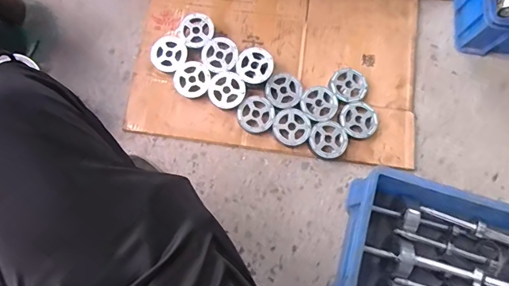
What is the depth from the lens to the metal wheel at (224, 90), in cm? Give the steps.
Edges: (226, 71), (226, 110)
True span across the line of sight ~ 8.4 cm
Span in the image = 110 - 71 = 39 px
Focal length ~ 410 px
Distance = focal length * true span / span in the image = 410 * 8.4 / 39 = 88.3 cm
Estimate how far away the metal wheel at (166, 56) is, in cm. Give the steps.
Edges: (168, 35), (168, 73)
True span across the line of sight ~ 8.6 cm
Span in the image = 73 - 35 = 38 px
Distance = focal length * true span / span in the image = 410 * 8.6 / 38 = 92.8 cm
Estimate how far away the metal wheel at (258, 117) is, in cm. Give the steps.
Edges: (255, 95), (255, 134)
True span across the line of sight ~ 8.4 cm
Span in the image = 134 - 95 = 39 px
Distance = focal length * true span / span in the image = 410 * 8.4 / 39 = 88.3 cm
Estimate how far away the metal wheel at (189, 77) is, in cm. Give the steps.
Edges: (172, 79), (211, 79)
True span across the line of sight ~ 8.3 cm
Span in the image = 211 - 172 = 39 px
Distance = focal length * true span / span in the image = 410 * 8.3 / 39 = 87.3 cm
